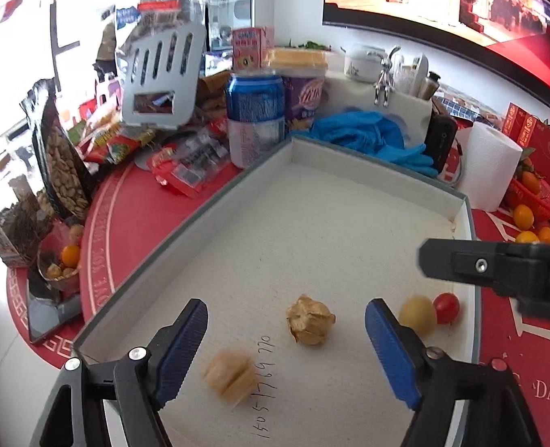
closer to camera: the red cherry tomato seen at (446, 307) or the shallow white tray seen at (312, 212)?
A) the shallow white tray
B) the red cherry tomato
B) the red cherry tomato

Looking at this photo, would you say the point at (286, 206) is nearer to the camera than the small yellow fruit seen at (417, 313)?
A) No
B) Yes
A) No

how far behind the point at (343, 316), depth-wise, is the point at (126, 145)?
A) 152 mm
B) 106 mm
A) 152 mm

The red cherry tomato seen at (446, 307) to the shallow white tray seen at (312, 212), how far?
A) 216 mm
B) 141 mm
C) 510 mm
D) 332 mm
B) 141 mm

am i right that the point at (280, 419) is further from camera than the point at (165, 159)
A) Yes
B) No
B) No

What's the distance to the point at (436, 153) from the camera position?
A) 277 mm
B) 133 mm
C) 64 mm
A) 277 mm

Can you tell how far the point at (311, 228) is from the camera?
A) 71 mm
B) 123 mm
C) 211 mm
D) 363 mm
C) 211 mm

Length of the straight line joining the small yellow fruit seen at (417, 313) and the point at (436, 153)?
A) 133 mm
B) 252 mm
B) 252 mm

